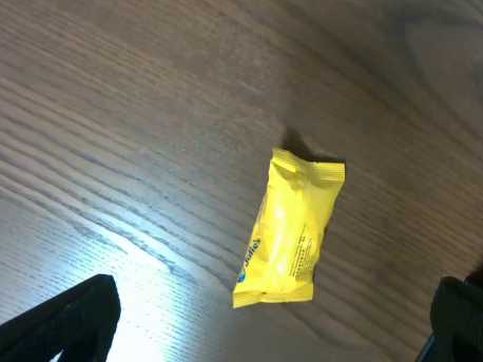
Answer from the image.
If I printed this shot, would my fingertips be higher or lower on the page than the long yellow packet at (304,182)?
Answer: lower
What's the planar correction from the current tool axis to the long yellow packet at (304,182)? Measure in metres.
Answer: right by 0.022, down by 0.039
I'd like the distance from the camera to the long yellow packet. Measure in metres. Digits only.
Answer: 0.239
